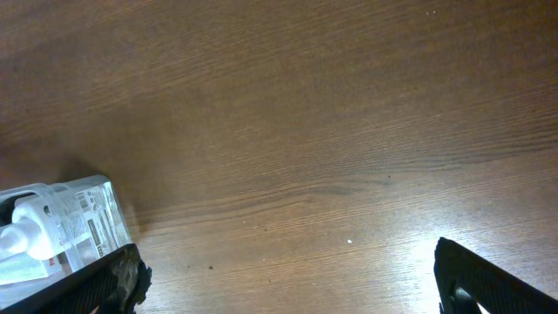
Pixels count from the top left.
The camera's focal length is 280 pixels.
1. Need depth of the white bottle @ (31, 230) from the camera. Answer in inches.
10.7 inches
